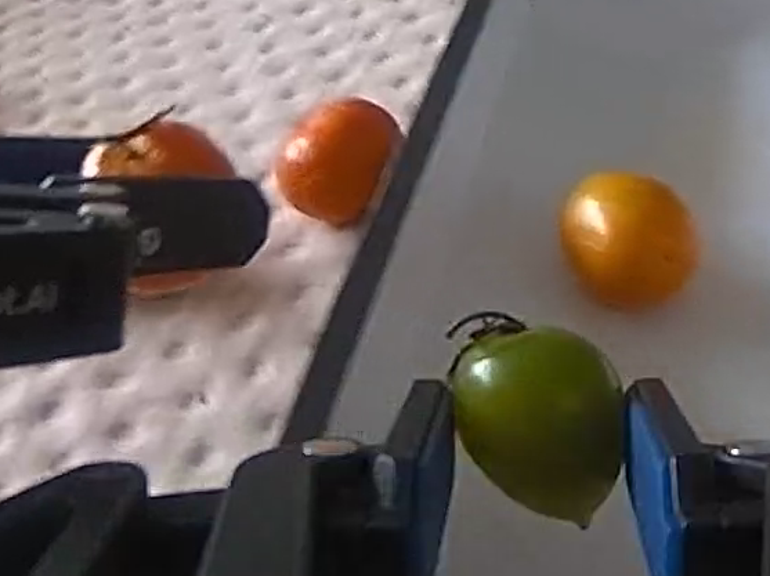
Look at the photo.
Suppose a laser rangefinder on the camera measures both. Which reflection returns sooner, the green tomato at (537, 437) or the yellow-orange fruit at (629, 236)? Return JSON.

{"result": "the green tomato"}

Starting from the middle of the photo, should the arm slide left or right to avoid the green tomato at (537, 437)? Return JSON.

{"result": "left"}

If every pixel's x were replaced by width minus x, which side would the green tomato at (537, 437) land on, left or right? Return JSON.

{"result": "left"}

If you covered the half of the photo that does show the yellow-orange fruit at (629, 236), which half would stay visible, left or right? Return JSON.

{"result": "left"}

